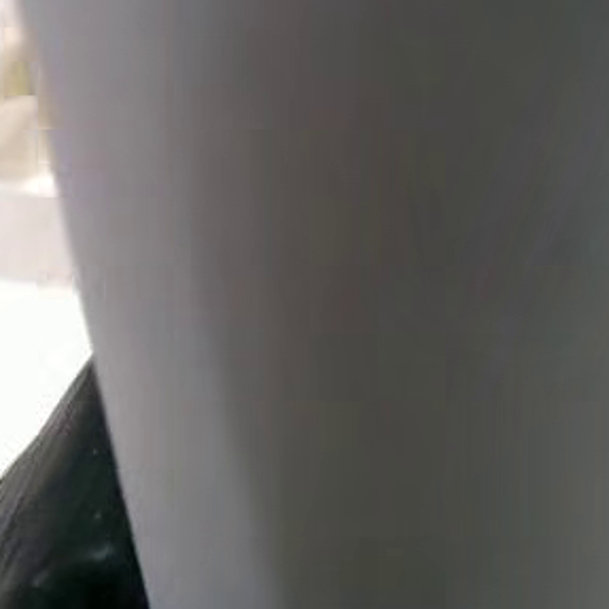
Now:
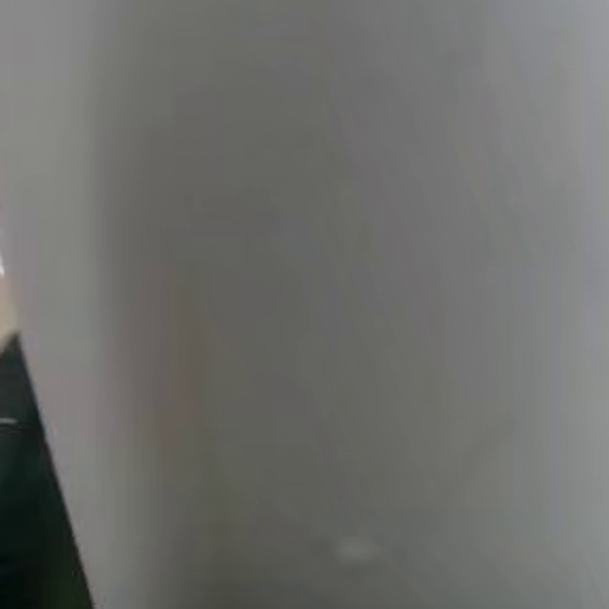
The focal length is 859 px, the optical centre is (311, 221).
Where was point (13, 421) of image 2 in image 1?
on the gripper
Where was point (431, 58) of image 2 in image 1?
out of view
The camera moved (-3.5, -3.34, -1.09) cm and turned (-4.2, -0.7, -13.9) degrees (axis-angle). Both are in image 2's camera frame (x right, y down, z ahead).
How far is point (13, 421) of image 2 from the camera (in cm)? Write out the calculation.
Match in image 1: it moves with the camera, so can't triangulate
Depth ≈ 6.4 cm
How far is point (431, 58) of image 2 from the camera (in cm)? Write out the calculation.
Match in image 1: out of view, so can't triangulate
Depth ≈ 4.5 cm
